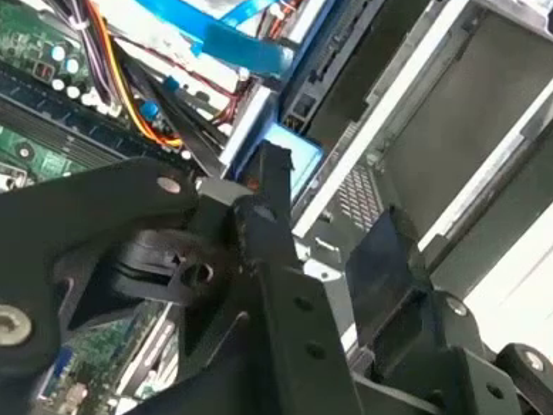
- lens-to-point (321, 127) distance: 20.4 centimeters
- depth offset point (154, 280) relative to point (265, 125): -10.2 centimeters
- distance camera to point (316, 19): 19.5 centimeters
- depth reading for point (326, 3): 19.1 centimeters
